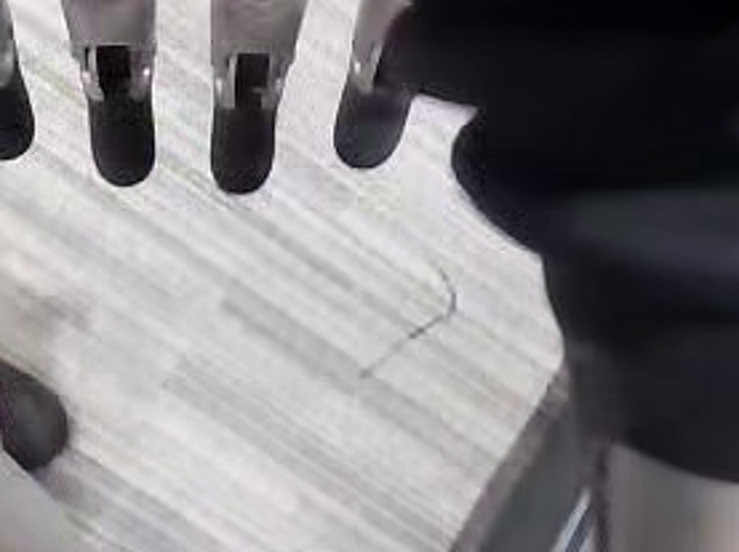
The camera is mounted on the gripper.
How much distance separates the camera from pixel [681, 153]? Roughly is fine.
approximately 6 centimeters
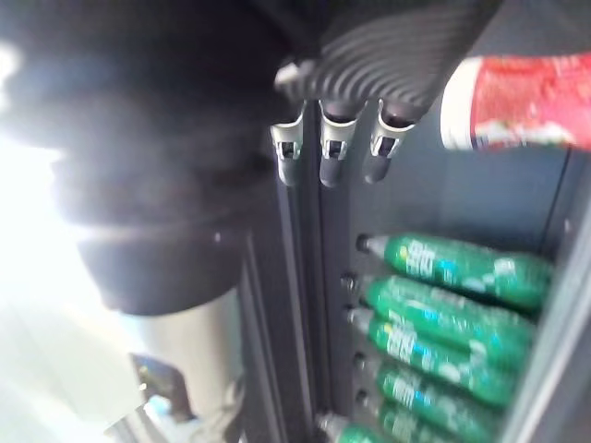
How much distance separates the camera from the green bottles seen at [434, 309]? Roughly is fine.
approximately 29 centimeters
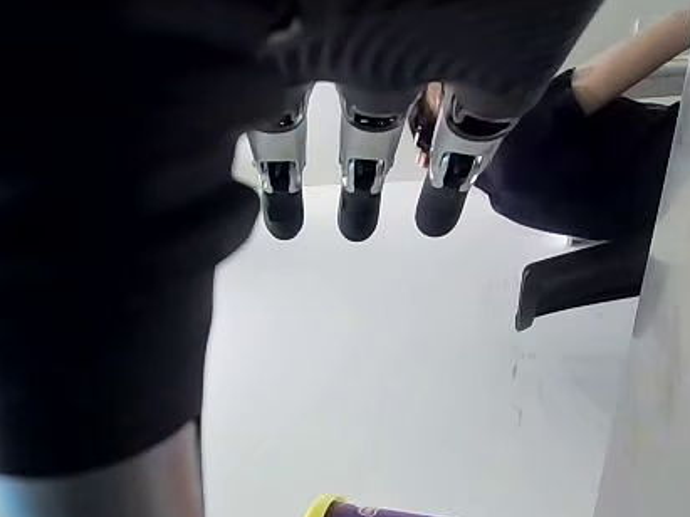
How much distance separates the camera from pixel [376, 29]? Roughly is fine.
approximately 7 centimeters
